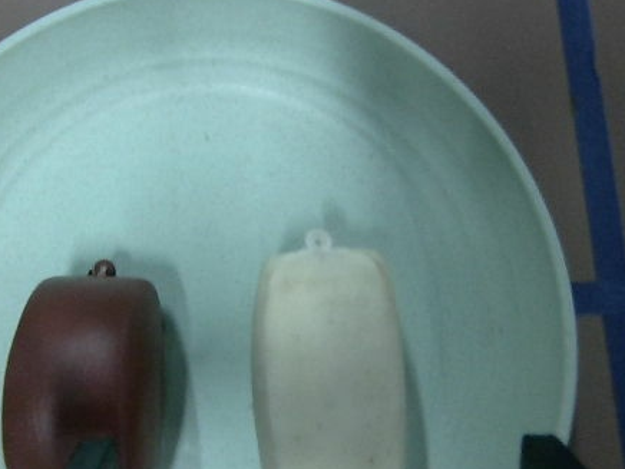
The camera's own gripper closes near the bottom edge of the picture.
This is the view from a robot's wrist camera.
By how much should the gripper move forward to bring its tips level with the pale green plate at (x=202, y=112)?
Roughly 5.7 cm
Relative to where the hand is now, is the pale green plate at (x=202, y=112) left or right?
Left
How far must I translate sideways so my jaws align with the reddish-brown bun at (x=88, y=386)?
Left by 5.5 cm
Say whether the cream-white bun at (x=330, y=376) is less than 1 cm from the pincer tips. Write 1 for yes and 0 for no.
0
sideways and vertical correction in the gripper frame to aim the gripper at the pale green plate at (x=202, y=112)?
Left by 3.1 cm, up by 8.4 cm
